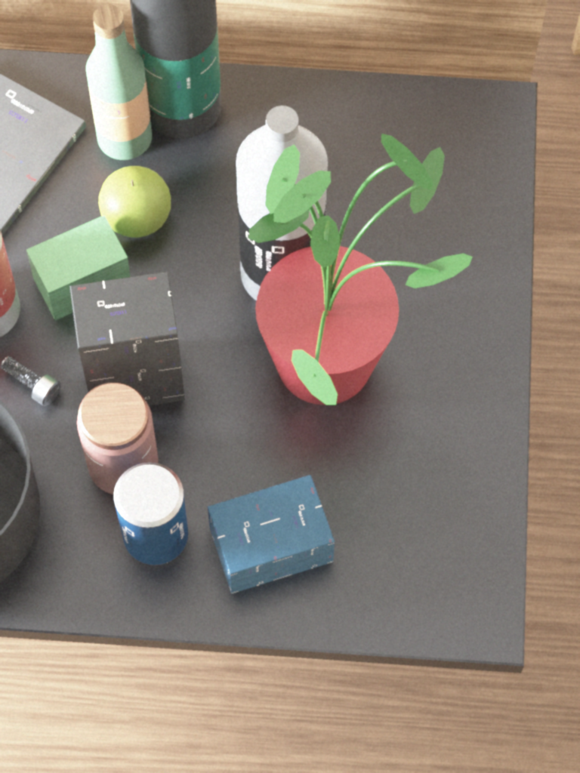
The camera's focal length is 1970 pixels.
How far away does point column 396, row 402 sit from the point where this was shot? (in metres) 2.1 m
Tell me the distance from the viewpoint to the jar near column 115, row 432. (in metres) 1.9 m
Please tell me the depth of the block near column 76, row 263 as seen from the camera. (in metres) 2.0 m
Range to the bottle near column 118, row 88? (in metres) 2.0 m
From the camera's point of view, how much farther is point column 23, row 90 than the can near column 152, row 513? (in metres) 0.3 m
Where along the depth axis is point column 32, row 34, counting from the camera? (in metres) 2.4 m
